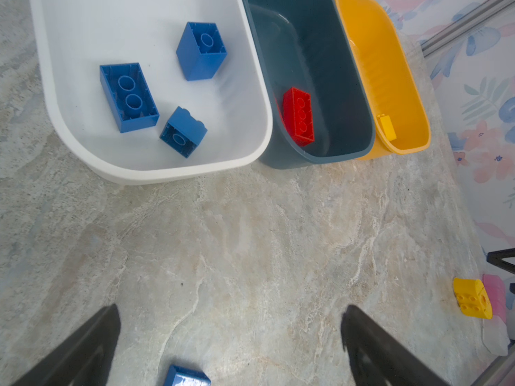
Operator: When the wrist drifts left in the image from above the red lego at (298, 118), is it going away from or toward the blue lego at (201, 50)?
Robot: toward
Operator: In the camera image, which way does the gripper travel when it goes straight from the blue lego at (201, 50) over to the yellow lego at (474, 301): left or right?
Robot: right
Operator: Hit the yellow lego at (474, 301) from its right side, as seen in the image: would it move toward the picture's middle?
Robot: yes
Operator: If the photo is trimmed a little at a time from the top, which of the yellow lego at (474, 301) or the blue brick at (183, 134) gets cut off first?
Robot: the blue brick
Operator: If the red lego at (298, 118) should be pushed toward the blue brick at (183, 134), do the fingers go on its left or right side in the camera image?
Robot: right
